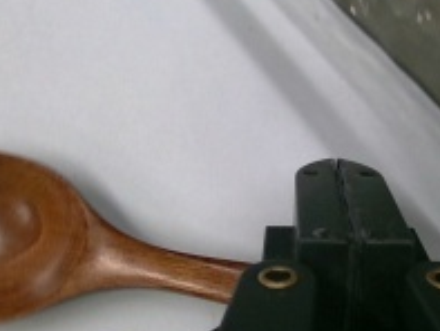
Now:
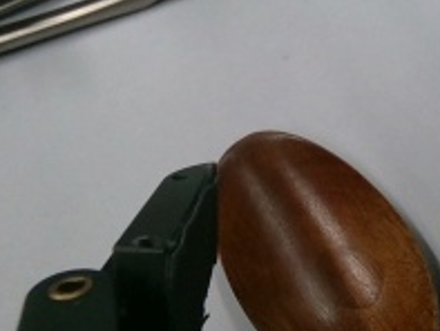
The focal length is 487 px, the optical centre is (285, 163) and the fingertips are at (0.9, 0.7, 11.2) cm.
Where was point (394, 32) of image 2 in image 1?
[97, 4]
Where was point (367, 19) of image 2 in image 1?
out of view
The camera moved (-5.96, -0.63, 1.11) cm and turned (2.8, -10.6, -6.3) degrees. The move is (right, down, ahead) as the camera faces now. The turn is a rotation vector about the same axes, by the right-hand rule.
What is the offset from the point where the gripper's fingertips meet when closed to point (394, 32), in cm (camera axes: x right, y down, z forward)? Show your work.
Same point in image 1: (97, 4)
Lens distortion: small
Without the rotation = (97, 4) rotated by (-2.8, 10.6, 6.3) degrees = (212, 23)
Shift in x = 212 − 394 = -182 px
Pixels from centre = 212 − 285 = -73 px
Depth = (focal length × move right − pixels from centre × move ahead) / shift = (487 × (-5.96) − (-73) × 1.11) / (-182) = (-2902.52 − (-81.03)) / (-182) = -2821.49 / (-182) = 15.5 cm
Right of the camera = (x − centre x) × depth / focal length = (394 − 285) × 15.5 / 487 = 3.5 cm
Down from the camera = (y − centre y) × depth / focal length = (32 − 163) × 15.5 / 487 = -4.2 cm
Offset = (right, down, depth) − fingertips = (3.5, -4.2, 15.5) − (0.9, 0.7, 11.2) = (2.6, -4.9, 4.3) cm
Is that point where the fingertips would close? no
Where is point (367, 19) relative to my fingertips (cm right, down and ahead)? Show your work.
Same point in image 1: out of view, so can't triangulate
Depth by eye ≈ 15.9 cm
Right of the camera = (x − centre x) × depth / focal length = (367 − 285) × 15.9 / 487 = 2.7 cm
Down from the camera = (y − centre y) × depth / focal length = (19 − 163) × 15.9 / 487 = -4.7 cm
Offset = (right, down, depth) − fingertips = (2.7, -4.7, 15.9) − (0.9, 0.7, 11.2) = (1.8, -5.4, 4.7) cm
Is that point where the fingertips would close? no
